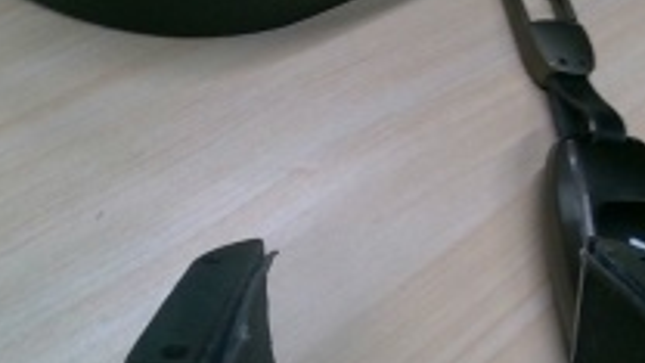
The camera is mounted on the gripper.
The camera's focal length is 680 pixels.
(1) depth of the fob at (615,209)
[cm] No need to be exact.
Solution: 17
(2) depth of the point at (156,355)
[cm] No need to be exact.
Solution: 7
(3) depth of the point at (565,190)
[cm] No need to be exact.
Solution: 17
(4) depth of the point at (26,255)
[cm] No need to be exact.
Solution: 15
(5) depth of the point at (575,156)
[cm] No need to be exact.
Solution: 17
(6) depth of the point at (569,206)
[cm] No need to be exact.
Solution: 17
(7) How far does the point at (60,349) lie from the point of view of this shot in cm? No need to be exact.
Solution: 14
